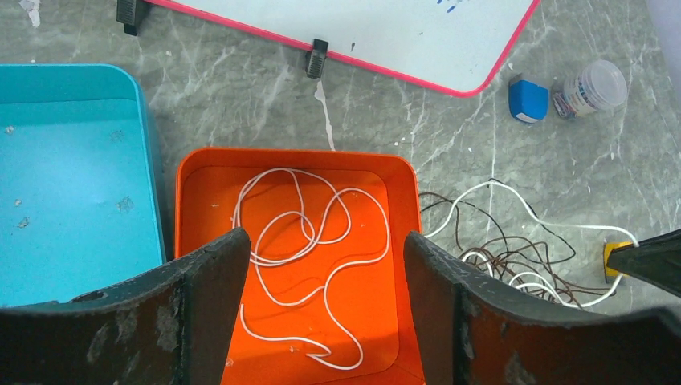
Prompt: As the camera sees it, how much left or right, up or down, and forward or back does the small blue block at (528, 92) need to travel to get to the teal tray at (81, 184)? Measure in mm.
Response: 416 mm left / 113 mm down / 150 mm back

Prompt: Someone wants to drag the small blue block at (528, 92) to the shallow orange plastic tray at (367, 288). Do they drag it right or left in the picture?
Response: left

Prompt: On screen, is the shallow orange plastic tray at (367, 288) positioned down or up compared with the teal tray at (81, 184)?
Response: down

